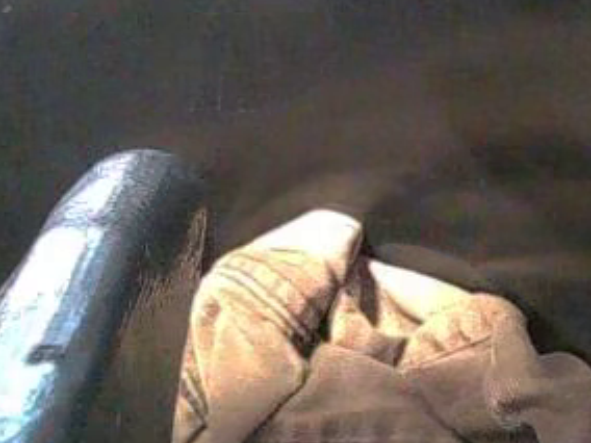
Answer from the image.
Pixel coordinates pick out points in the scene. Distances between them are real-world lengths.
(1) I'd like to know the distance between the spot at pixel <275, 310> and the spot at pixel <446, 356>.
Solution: around 5.4 cm
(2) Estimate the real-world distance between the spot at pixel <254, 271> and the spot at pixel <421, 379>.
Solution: around 6.2 cm
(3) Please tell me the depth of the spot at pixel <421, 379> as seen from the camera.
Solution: around 25.9 cm
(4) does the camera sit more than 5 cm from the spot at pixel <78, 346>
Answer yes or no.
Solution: yes
